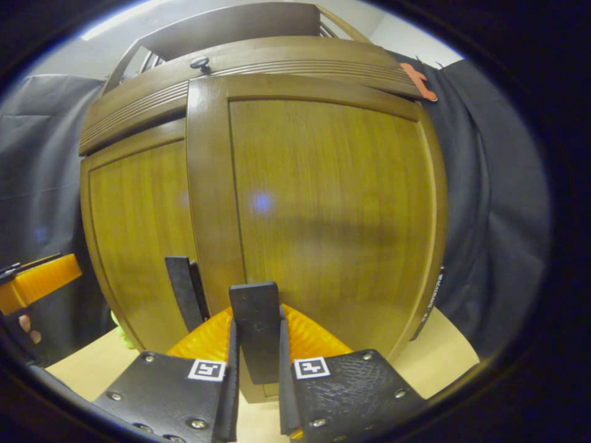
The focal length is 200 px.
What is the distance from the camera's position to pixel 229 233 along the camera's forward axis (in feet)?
0.47

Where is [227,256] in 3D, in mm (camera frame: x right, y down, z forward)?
(-53, 31, 146)

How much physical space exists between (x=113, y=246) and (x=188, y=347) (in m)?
0.27

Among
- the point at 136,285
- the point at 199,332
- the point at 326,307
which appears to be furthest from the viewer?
the point at 136,285

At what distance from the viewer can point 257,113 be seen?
13.7 cm

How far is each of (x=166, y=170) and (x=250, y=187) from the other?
0.453 feet

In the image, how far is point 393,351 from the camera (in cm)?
24.2

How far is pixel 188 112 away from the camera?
0.404ft

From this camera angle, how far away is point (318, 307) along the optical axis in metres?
0.18

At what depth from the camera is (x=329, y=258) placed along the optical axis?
169mm

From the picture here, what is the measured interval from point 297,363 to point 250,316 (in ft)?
0.18

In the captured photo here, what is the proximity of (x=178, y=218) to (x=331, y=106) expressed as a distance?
0.709 ft

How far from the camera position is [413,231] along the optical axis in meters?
0.19

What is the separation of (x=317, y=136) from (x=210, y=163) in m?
0.09

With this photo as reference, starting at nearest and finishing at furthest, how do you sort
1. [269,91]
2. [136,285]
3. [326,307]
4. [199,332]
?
[199,332] → [269,91] → [326,307] → [136,285]

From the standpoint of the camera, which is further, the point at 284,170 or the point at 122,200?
the point at 122,200

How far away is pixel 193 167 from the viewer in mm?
132

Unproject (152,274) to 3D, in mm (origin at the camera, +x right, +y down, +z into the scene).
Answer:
(-199, 87, 218)

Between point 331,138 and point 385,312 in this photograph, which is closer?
point 331,138

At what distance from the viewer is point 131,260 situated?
0.21 meters

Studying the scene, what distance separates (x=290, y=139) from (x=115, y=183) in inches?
10.16

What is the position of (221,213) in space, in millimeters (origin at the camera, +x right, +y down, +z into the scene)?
(-55, -7, 141)
